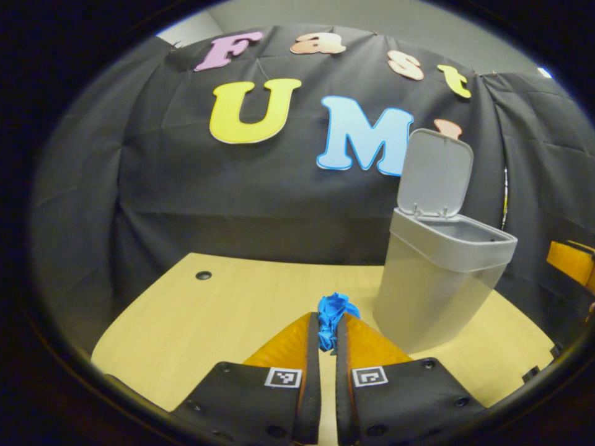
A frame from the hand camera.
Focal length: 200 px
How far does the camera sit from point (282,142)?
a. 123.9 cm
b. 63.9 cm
b.
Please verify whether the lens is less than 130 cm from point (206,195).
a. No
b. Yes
b.
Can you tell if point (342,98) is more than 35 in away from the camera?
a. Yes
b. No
b.
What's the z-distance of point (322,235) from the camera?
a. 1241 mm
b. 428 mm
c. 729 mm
c.
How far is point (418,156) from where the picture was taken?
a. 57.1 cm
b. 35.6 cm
b.
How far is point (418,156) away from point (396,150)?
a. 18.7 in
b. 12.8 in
b.
